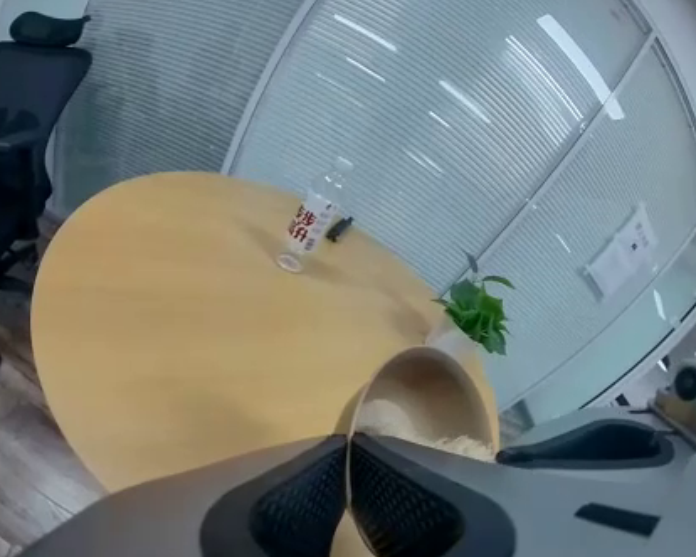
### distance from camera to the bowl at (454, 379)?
14.4 cm.

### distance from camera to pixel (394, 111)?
82.8 cm.

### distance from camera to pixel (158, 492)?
4.9 cm.

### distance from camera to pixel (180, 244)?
38.2 cm.

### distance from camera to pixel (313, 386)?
31.1 cm.

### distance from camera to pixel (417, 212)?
98.3 cm.

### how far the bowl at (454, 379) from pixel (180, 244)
43.8 cm.

